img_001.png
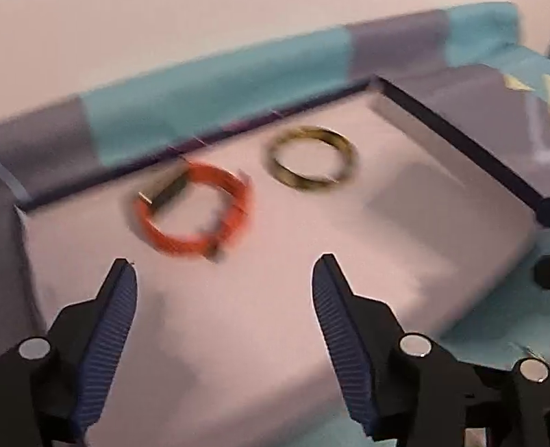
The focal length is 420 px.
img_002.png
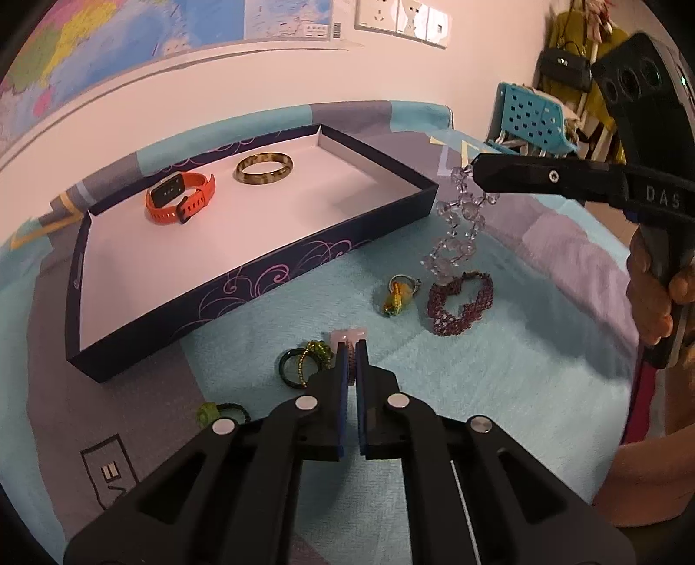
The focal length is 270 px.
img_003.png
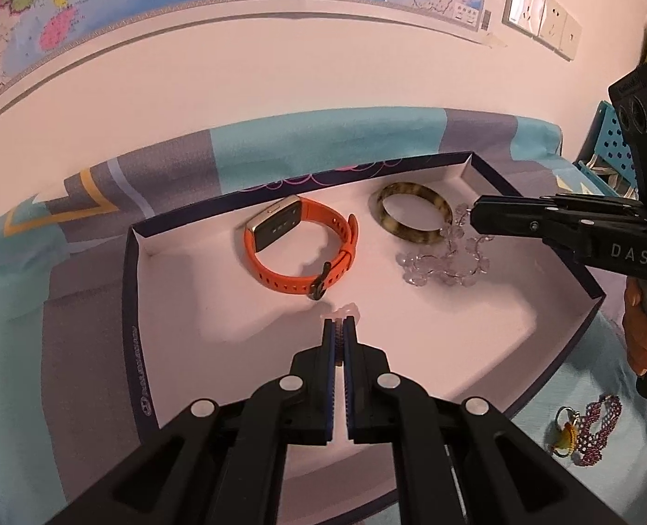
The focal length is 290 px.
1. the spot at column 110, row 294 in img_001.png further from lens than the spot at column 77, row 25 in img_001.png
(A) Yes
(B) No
(B)
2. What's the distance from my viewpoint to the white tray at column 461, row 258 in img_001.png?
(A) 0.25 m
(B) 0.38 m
(A)
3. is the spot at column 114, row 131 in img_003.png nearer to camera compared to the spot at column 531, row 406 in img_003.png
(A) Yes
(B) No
(B)
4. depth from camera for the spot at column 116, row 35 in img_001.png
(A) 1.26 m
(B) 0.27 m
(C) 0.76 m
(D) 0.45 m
(B)
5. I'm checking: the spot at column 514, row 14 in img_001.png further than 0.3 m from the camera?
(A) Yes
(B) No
(A)
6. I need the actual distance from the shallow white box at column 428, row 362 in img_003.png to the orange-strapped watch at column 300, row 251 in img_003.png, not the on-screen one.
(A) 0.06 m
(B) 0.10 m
(B)
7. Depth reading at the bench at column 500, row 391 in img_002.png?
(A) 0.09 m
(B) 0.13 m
(B)
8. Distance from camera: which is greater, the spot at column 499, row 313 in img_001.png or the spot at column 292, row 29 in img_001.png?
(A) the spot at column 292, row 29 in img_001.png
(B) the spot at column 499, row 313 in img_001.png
(A)
